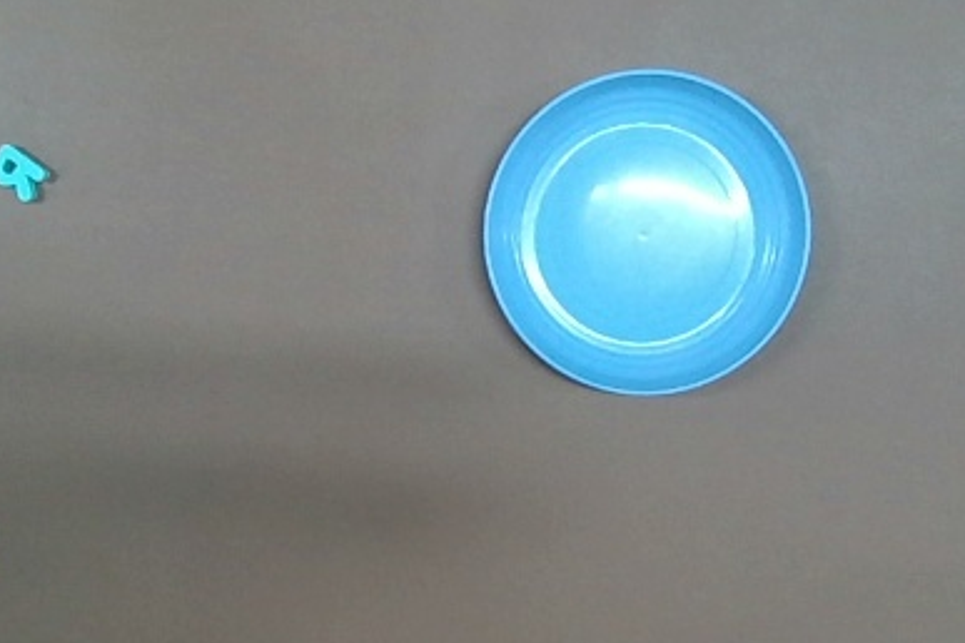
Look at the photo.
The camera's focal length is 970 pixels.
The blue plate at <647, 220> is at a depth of 60.3 centimeters.
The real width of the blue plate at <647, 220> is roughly 19.7 centimeters.
